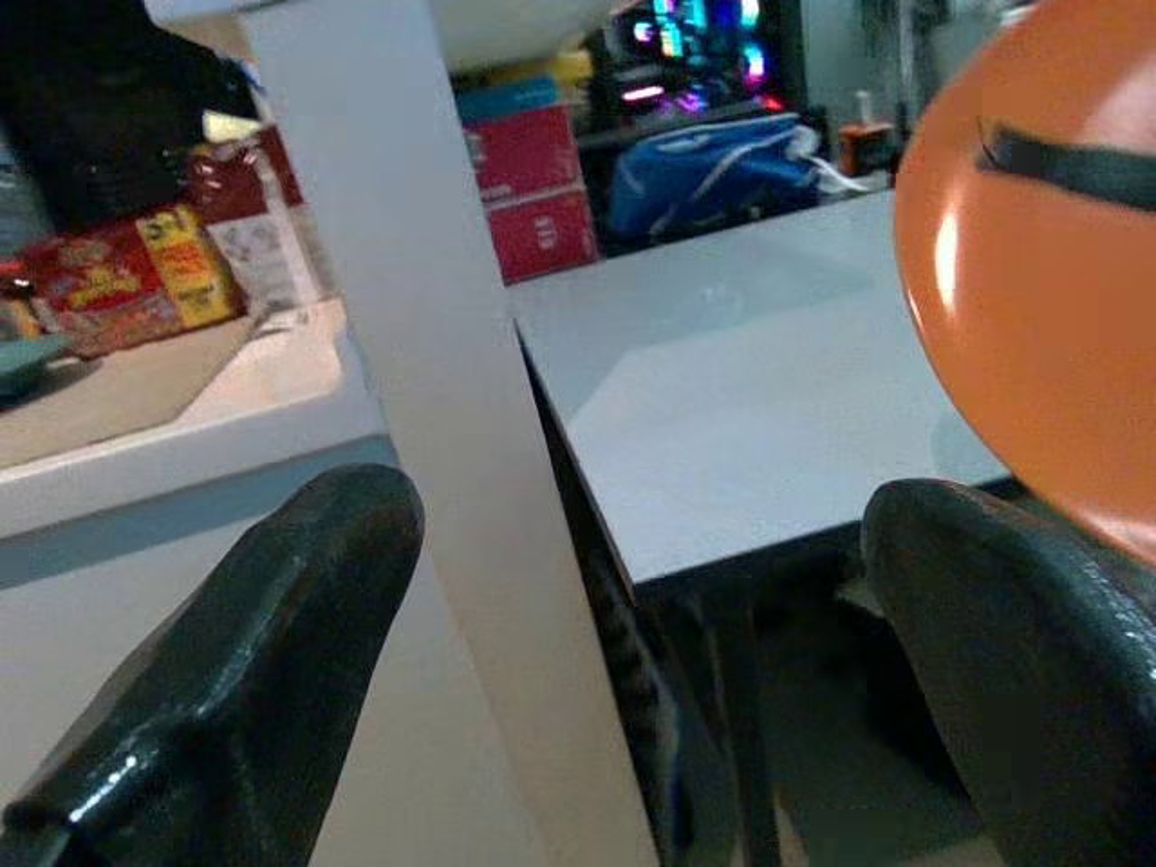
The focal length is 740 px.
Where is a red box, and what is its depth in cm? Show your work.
Position in the image: (524, 154)
Endpoints: (515, 115), (532, 193)
Size in pixels = √((532 − 515)² + (193 − 115)²) = 80 px
Real size ≈ 9.4 cm
Depth = focal length × real size ÷ size in pixels = 740 × 9.4 ÷ 80 = 87.0 cm
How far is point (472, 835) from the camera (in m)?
0.638
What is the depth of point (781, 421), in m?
0.427
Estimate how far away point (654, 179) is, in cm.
102.3
